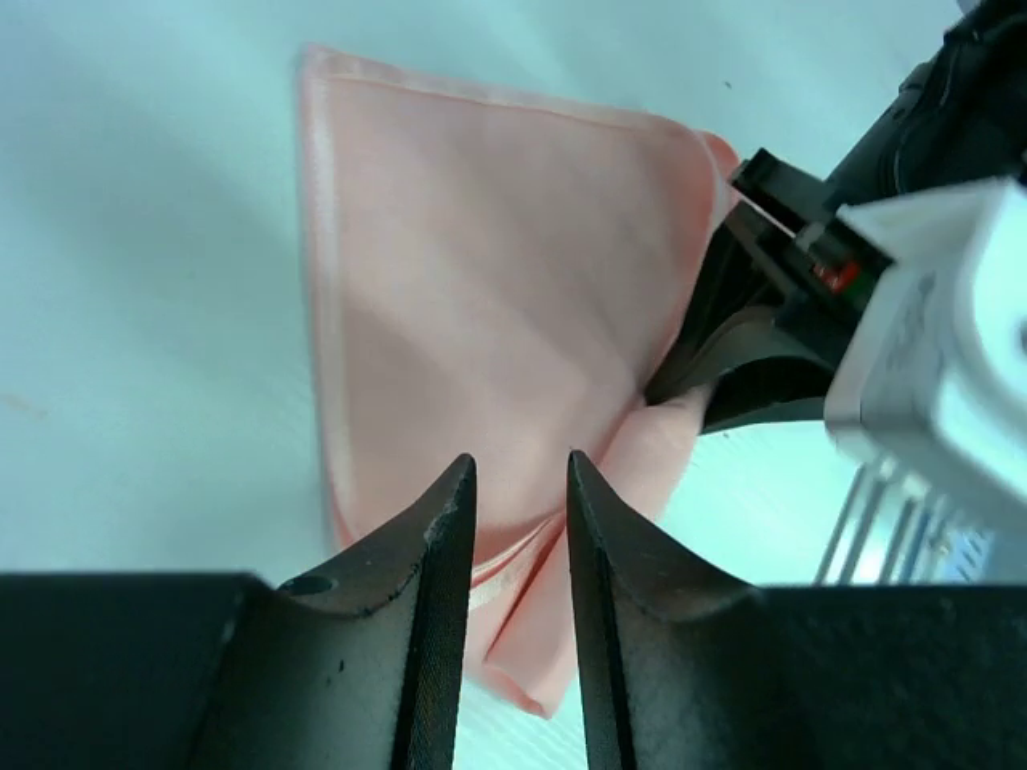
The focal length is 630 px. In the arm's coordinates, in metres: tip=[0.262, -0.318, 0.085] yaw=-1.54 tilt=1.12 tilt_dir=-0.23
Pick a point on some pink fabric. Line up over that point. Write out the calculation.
Pink fabric: pixel (507, 239)
Where the gripper would land: (412, 477)
Error right in the image ≈ 0.035 m
Error up in the image ≈ 0.093 m
Image right, in the arm's axes = (cos(yaw), sin(yaw)) = (cos(-1.54), sin(-1.54)) = (0.031, -1.000)
Image up, in the arm's axes = (-sin(yaw), cos(yaw)) = (1.000, 0.031)
Move = error right × image right + error up × image up = 0.035 × (0.031, -1.000) + 0.093 × (1.000, 0.031) = (0.094, -0.032) m
New position = tip + move = (0.262, -0.318) + (0.094, -0.032) = (0.356, -0.350) m
Distance to move = √(0.094² + (-0.032)²) = 0.099 m
Lined up to begin with (within 0.02 m)? 0.099 ≥ 0.02, so no
